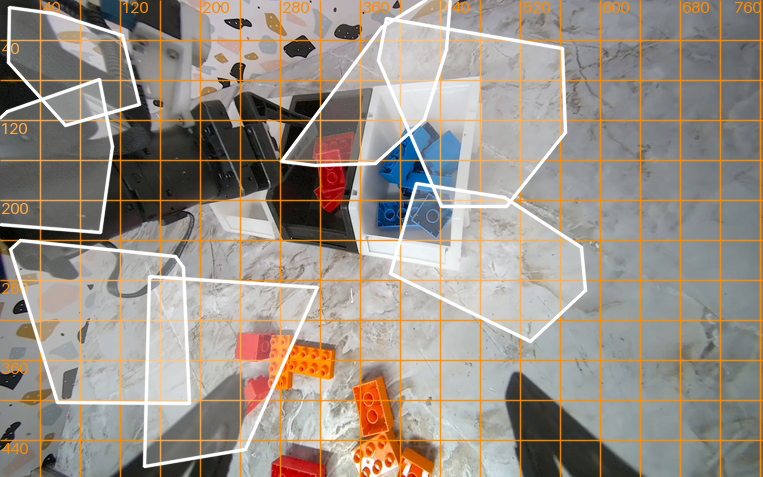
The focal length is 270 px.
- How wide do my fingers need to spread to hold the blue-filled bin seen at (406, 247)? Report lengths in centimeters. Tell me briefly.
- 11.8 cm
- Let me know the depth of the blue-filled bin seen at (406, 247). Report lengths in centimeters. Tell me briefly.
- About 29.8 cm.
